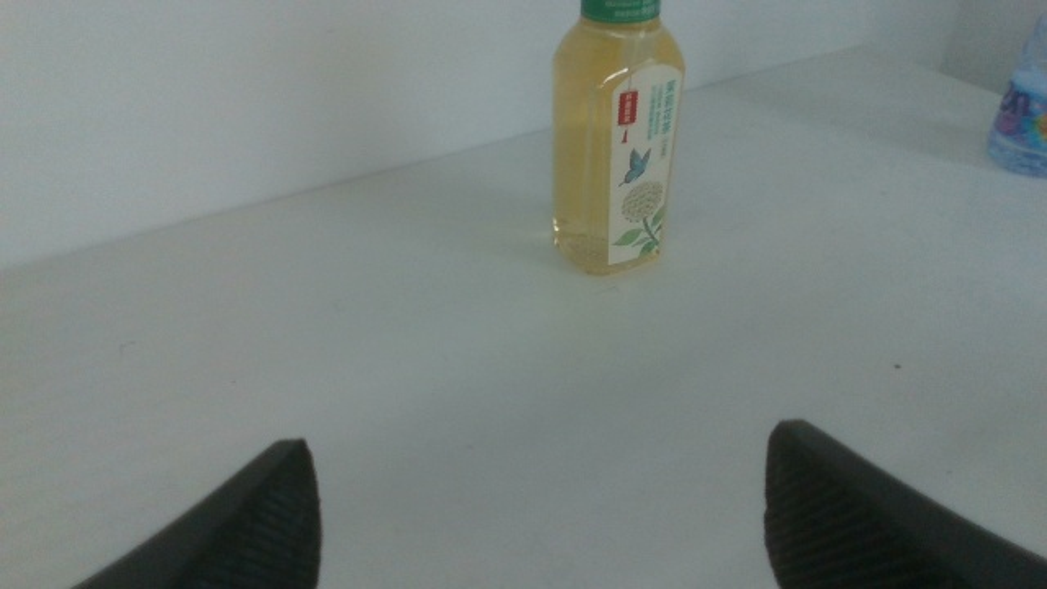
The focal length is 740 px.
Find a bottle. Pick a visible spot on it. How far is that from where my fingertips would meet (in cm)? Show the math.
Where the fingertips would meet: pixel (547, 485), depth ≈ 11.9 cm
Bottle: pixel (619, 59), depth ≈ 37.0 cm
Ahead = object depth - fingertip depth = 37.0 - 11.9 = 25.1 cm
Right of the fingertips ≈ 4.4 cm
Down from the fingertips ≈ -14.7 cm
Distance = √(ahead² + right² + down²) = √(25.1² + 4.4² + (-14.7)²) = 29.4 cm
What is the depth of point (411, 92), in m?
0.558
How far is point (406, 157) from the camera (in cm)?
58.6
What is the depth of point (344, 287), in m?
0.453
